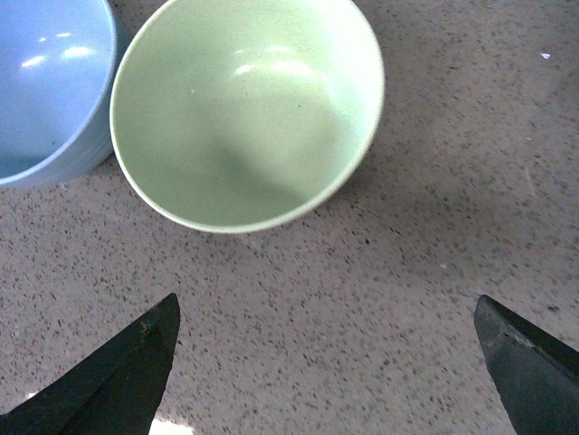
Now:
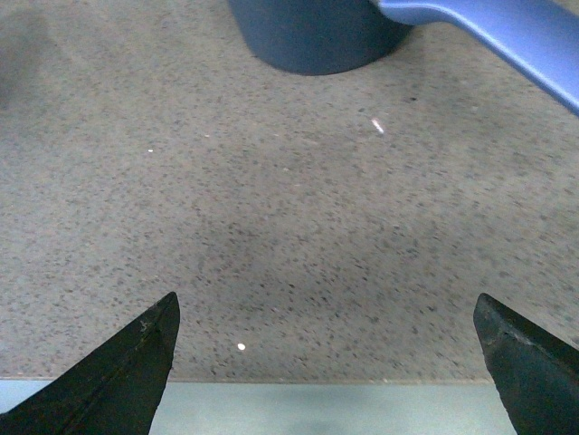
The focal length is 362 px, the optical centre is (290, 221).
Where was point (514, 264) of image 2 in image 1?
out of view
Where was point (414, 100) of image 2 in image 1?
out of view
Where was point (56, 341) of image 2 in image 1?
out of view
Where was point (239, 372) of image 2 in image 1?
out of view
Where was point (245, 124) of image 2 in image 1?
out of view
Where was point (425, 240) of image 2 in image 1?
out of view
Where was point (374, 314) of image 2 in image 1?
out of view
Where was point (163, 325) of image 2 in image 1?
on the gripper
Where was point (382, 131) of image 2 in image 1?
out of view
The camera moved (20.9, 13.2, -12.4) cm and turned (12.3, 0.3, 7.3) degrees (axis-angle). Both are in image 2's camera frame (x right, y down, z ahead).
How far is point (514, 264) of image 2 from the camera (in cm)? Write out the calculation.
Match in image 1: out of view, so can't triangulate
Depth by eye ~ 20.7 cm
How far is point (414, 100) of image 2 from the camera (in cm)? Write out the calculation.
Match in image 1: out of view, so can't triangulate
Depth by eye ~ 25.8 cm
